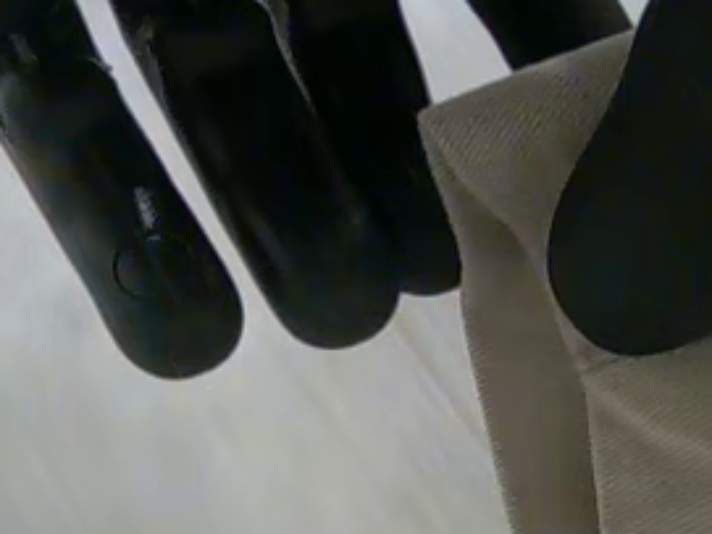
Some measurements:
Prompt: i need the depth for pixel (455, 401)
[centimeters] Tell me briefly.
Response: The range from the camera to pixel (455, 401) is 61 centimeters.

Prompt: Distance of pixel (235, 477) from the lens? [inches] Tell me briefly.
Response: Pixel (235, 477) lies at roughly 23 inches from the camera.

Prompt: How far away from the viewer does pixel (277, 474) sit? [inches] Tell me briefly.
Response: In this image, the depth of pixel (277, 474) is roughly 23 inches.

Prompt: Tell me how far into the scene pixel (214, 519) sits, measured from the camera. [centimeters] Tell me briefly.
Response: Relative to the camera, pixel (214, 519) sits at a depth of 57 centimeters.

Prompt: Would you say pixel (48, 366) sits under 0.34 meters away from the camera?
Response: no

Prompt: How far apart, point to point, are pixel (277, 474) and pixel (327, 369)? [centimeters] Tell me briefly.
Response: The segment joining pixel (277, 474) and pixel (327, 369) has a length of 7 centimeters.

